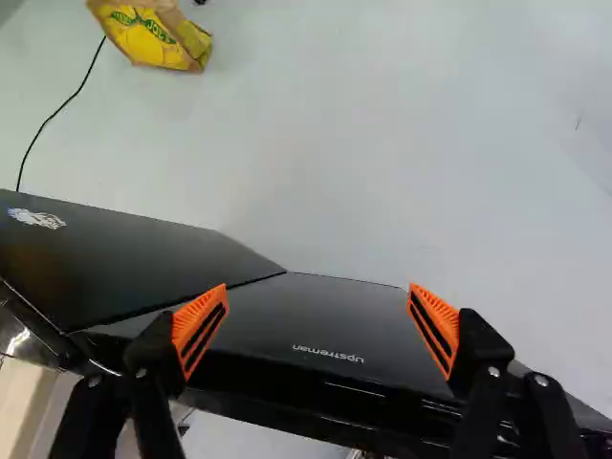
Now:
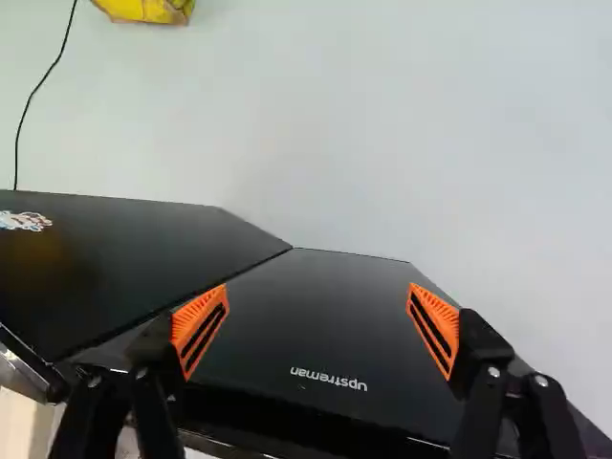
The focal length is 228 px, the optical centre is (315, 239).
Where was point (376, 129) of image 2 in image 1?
[366, 165]
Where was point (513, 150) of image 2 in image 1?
[488, 186]
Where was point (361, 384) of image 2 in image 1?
[359, 358]
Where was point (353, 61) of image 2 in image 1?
[345, 109]
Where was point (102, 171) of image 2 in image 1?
[105, 195]
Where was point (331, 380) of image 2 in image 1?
[330, 354]
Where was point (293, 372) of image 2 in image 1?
[295, 347]
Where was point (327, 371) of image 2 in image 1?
[326, 349]
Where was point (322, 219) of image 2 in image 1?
[316, 245]
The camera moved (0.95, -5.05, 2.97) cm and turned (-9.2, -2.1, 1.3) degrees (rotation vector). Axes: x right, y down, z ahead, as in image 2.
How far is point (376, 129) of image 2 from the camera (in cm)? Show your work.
Match in image 1: (366, 165)
Lens distortion: small
Corrected for the turn = (366, 165) rotated by (9.2, 2.1, -1.3) degrees = (377, 120)
Parallax in y = 120 − 129 = -9 px, too small to triangulate
Estimated depth ≈ 87.7 cm
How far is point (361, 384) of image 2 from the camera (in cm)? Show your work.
Match in image 1: (359, 358)
Lens distortion: small
Corrected for the turn = (359, 358) rotated by (9.2, 2.1, -1.3) degrees = (367, 314)
Parallax in y = 314 − 384 = -70 px
Pixels from centre = 314 − 239 = 75 px
Depth = (focal length × move down − pixels from centre × move ahead) ÷ parallax = (228 × (-5.05) − 75 × 2.97) ÷ (-70) = (-1151.4 − 222.75) ÷ (-70) = -1374.15 ÷ (-70) = 19.6 cm
